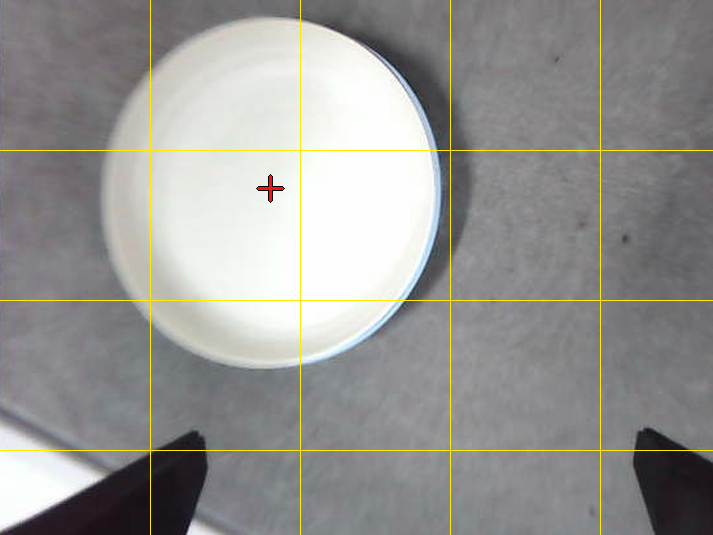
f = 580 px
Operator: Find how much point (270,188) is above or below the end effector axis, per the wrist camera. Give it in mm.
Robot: Up 11 mm
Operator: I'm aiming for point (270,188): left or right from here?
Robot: Left
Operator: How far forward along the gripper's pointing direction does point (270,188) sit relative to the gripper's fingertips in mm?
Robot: 261 mm
